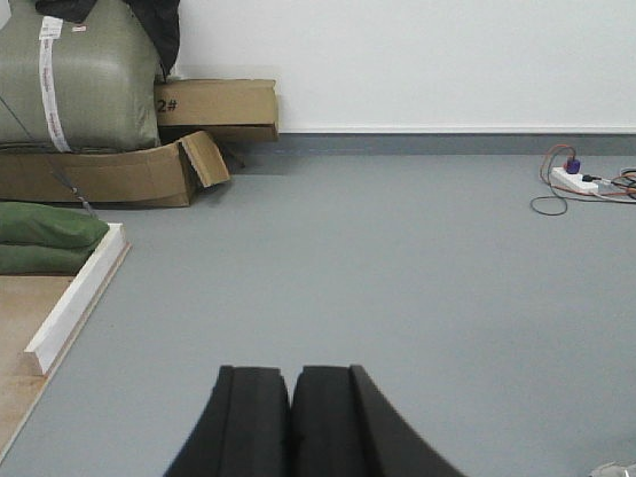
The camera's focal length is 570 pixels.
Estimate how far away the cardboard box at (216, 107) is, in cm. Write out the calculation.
True span ≈ 24.8 cm
Edges: (216, 79), (216, 139)
Span in pixels = 139 - 79 = 60 px
Distance = focal length · true span / span in pixels = 570 · 24.8 / 60 = 235.6 cm
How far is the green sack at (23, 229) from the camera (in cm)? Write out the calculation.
True span ≈ 12.7 cm
Edges: (23, 244), (25, 203)
Span in pixels = √((25 - 23)² + (244 - 203)²) = 41 px
Distance = focal length · true span / span in pixels = 570 · 12.7 / 41 = 176.6 cm
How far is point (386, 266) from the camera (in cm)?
183.8
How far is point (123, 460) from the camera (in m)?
1.21
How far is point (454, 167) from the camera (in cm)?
249.9
